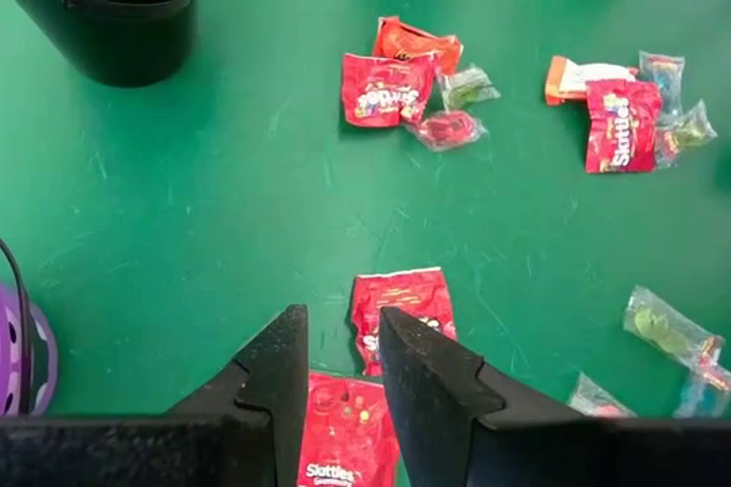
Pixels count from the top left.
Suppose the orange-wrapped candy at [402, 42] gets packed so it sits right over the red candy at [624, 102]. In the photo, does the orange-wrapped candy at [402, 42] move left or right?
A: right
B: left
A: right
Seen from the camera, does reaching the orange-wrapped candy at [402, 42] from its right put the hand between the red candy at [624, 102] and the orange-wrapped candy at [402, 42]?
A: yes
B: no
A: yes
